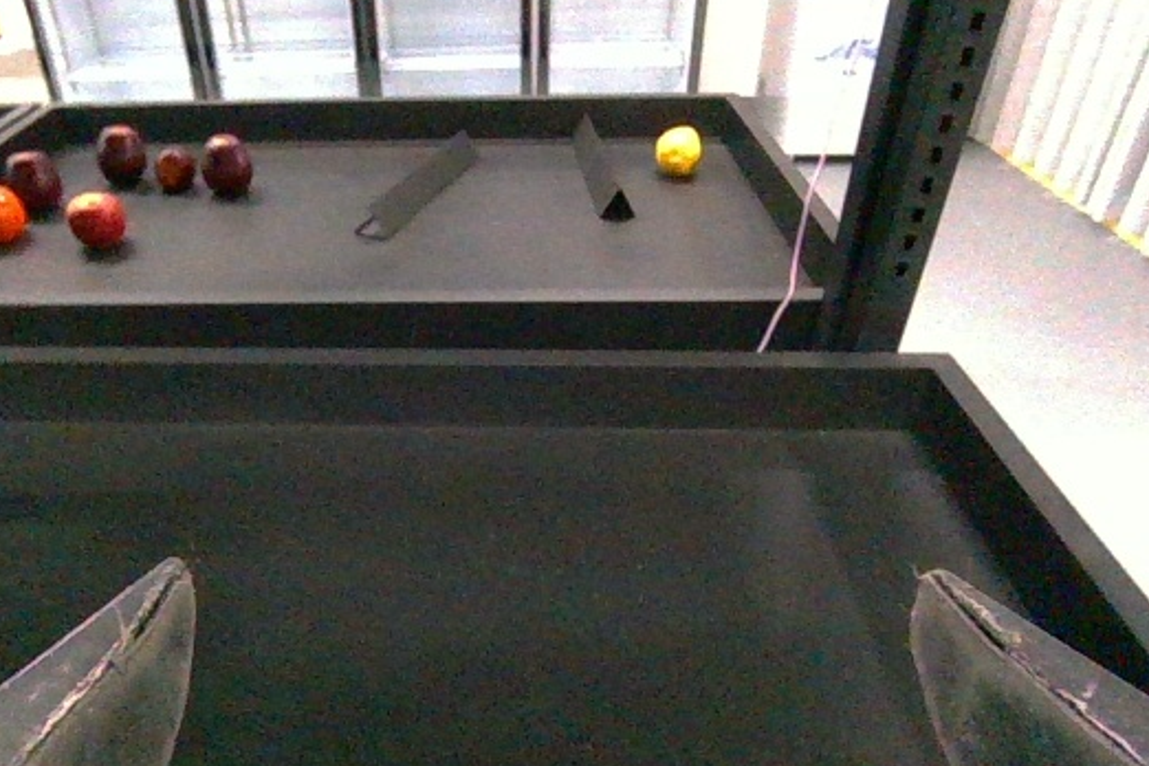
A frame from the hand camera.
Question: With x increasing rightward, is the step dx from the red apple located at (95, 214) to the image centre positive?
Answer: Yes

Question: Turning the image 90 degrees counterclockwise, in which half would the red apple located at (95, 214) land, bottom or top?
Answer: Bottom

